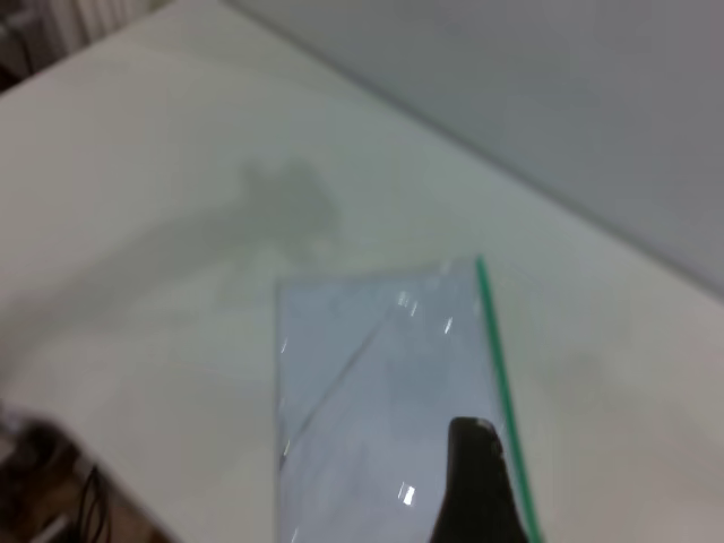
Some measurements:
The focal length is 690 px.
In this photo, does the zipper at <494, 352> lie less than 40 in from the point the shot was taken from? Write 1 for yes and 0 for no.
1
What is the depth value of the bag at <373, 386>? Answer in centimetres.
About 69.1 cm from the camera.
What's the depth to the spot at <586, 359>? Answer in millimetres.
About 712 mm from the camera.
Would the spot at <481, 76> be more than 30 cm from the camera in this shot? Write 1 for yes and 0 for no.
1
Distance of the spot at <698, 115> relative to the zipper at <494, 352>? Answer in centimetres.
Roughly 29.3 cm.
